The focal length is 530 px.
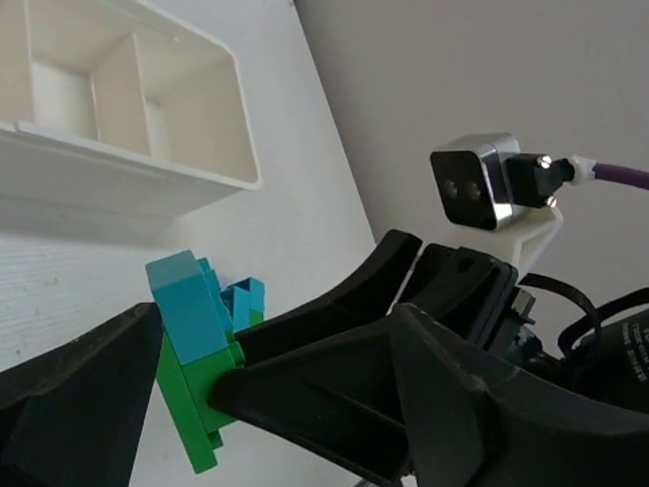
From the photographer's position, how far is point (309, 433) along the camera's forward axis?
0.206m

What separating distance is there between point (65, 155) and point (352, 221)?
490 millimetres

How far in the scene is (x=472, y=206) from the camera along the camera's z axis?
10.08 inches

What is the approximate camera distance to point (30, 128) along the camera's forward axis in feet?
0.915

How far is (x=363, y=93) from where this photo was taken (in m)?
0.842

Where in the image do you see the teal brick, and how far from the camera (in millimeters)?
(190, 307), 190 millimeters

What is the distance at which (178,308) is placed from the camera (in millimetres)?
189

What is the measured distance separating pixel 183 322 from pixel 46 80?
0.315 metres

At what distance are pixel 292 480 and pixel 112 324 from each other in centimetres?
41.6

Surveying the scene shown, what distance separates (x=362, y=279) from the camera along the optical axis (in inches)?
10.16

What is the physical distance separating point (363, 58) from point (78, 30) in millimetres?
528

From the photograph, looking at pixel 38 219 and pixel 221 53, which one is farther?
pixel 221 53

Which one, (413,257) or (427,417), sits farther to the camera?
(413,257)

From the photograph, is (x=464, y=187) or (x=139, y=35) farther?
(x=139, y=35)

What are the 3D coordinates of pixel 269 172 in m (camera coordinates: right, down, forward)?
(-0.066, -0.083, 0.624)

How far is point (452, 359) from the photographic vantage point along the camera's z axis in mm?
99

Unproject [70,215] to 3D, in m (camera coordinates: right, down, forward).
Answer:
(-0.191, -0.021, 0.387)

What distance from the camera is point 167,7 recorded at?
1.879 ft
